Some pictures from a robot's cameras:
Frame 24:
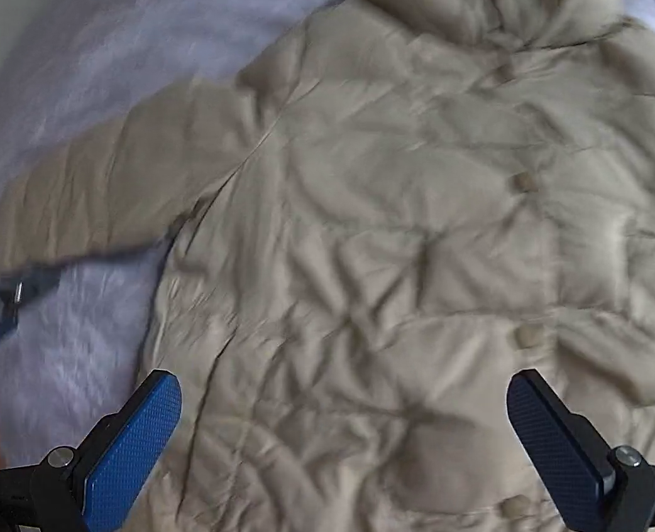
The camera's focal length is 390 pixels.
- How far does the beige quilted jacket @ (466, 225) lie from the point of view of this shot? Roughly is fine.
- about 22cm
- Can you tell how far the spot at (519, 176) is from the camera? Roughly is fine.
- about 22cm
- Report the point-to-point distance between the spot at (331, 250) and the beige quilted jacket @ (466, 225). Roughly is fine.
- about 9cm
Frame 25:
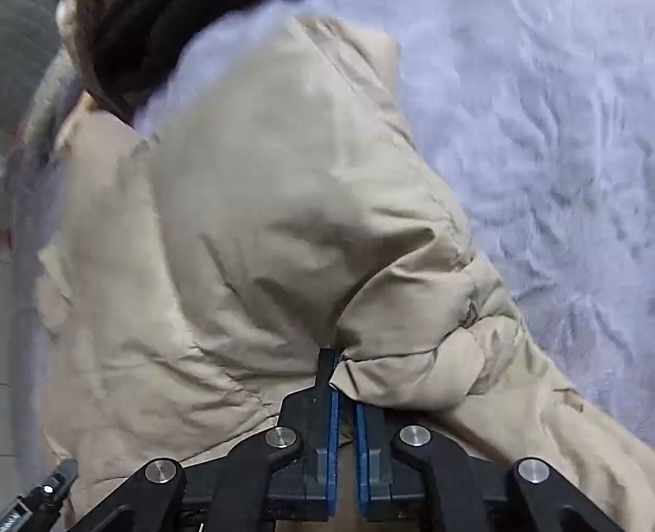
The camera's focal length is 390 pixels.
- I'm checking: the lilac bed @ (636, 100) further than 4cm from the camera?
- yes
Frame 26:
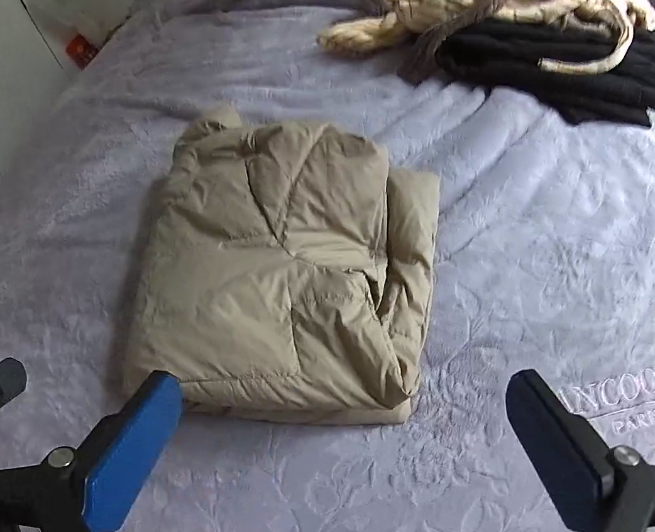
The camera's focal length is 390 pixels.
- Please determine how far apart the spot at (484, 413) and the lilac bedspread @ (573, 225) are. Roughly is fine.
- about 21cm
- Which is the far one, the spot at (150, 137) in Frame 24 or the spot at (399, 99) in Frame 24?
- the spot at (150, 137) in Frame 24
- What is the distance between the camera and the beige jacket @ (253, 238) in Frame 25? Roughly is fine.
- about 12cm
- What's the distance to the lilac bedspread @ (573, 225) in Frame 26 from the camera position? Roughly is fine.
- about 32cm
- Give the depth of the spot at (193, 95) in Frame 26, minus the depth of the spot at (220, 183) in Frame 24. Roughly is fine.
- 34cm
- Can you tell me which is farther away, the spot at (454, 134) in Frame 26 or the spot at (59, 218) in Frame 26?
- the spot at (59, 218) in Frame 26
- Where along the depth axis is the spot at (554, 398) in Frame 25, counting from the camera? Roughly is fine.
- about 8cm
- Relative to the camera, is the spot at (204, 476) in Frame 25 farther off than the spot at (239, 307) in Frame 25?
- no
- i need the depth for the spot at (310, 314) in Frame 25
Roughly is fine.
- about 11cm
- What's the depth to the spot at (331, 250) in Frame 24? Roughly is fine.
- about 25cm
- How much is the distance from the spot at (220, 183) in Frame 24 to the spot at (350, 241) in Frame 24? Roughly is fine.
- about 11cm
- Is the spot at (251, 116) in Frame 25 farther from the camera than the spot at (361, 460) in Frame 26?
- no
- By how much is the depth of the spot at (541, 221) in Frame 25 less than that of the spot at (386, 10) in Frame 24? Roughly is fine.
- 18cm
